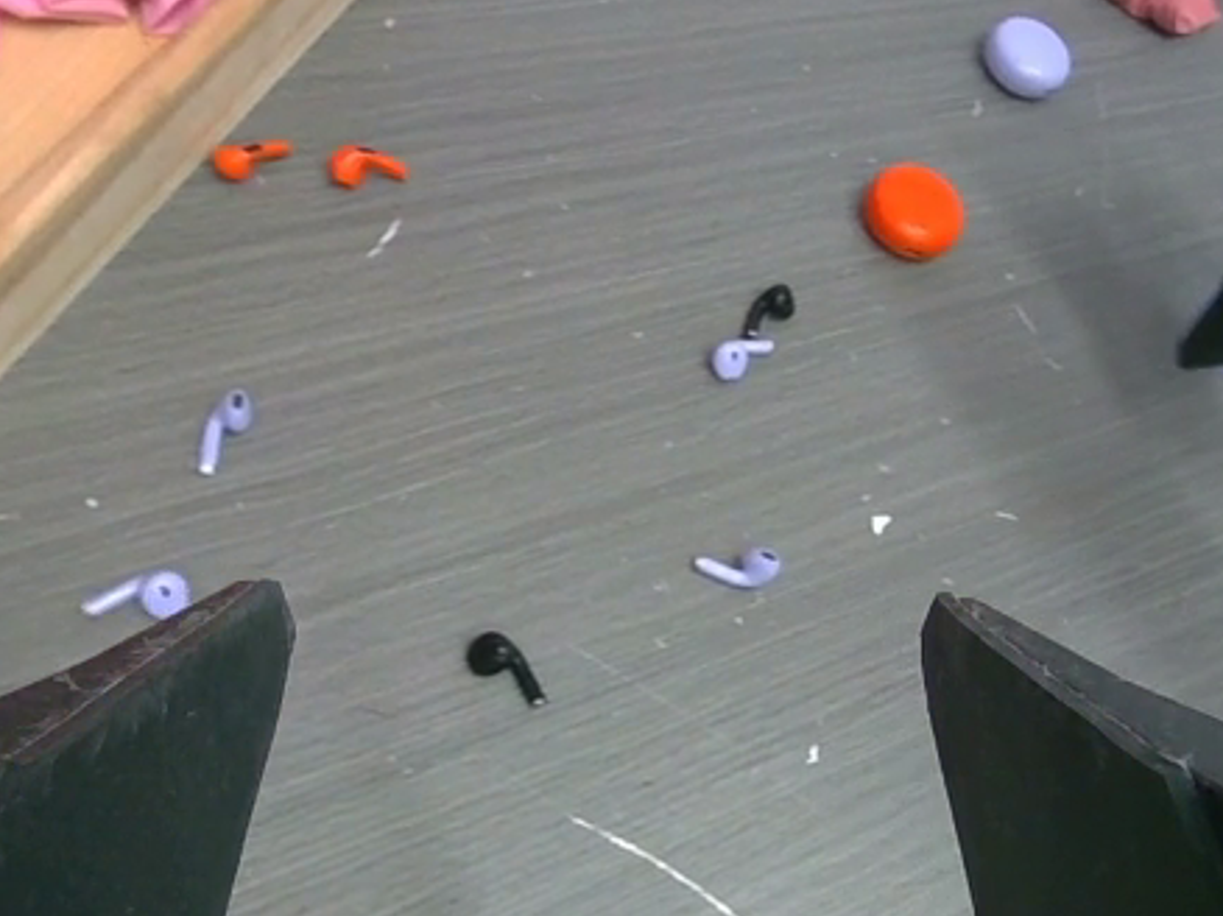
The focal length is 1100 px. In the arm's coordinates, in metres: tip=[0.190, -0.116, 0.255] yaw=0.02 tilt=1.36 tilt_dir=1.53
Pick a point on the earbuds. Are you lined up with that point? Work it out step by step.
Earbuds: pixel (744, 573)
Where the gripper would land if lowered straight down: (401, 858)
Gap right in the picture ≈ 0.122 m
Gap up in the picture ≈ 0.112 m
Picture right, in the arm's axes = (cos(yaw), sin(yaw)) = (cos(0.02), sin(0.02)) = (1.000, 0.020)
Picture up, in the arm's axes = (-sin(yaw), cos(yaw)) = (-0.020, 1.000)
Move = gap right × picture right + gap up × picture up = 0.122 × (1.000, 0.020) + 0.112 × (-0.020, 1.000) = (0.120, 0.114) m
Goal = tip + move = (0.190, -0.116) + (0.120, 0.114) = (0.310, -0.002) m
Distance to move = √(0.120² + 0.114²) = 0.166 m
Lined up (within 0.02 m)? 0.166 ≥ 0.02, so no
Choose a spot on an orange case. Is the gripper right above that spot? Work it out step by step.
Orange case: pixel (914, 208)
Where the gripper would land if lowered straight down: (401, 858)
Gap right in the picture ≈ 0.211 m
Gap up in the picture ≈ 0.303 m
Picture right, in the arm's axes = (cos(yaw), sin(yaw)) = (cos(0.02), sin(0.02)) = (1.000, 0.020)
Picture up, in the arm's axes = (-sin(yaw), cos(yaw)) = (-0.020, 1.000)
Move = gap right × picture right + gap up × picture up = 0.211 × (1.000, 0.020) + 0.303 × (-0.020, 1.000) = (0.205, 0.307) m
Goal = tip + move = (0.190, -0.116) + (0.205, 0.307) = (0.395, 0.191) m
Distance to move = √(0.205² + 0.307²) = 0.369 m
Lined up (within 0.02 m)? 0.369 ≥ 0.02, so no
